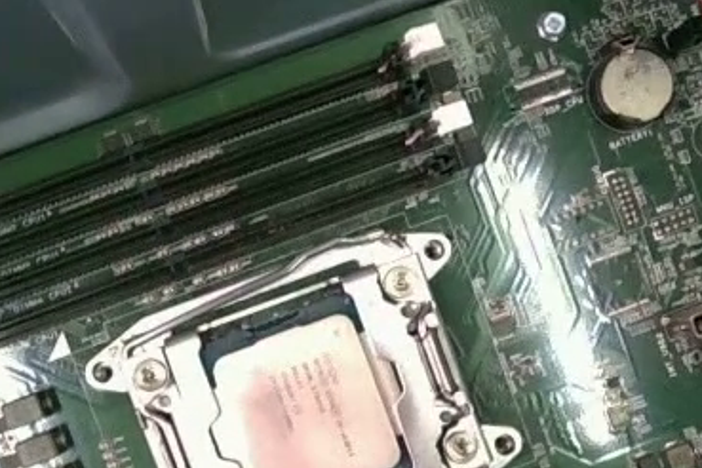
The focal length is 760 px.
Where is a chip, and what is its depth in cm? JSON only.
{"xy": [307, 430], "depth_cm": 19.5}
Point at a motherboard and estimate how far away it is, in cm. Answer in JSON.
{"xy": [71, 415], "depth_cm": 20.0}
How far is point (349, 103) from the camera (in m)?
0.201
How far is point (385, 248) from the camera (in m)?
0.201
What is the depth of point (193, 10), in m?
0.161
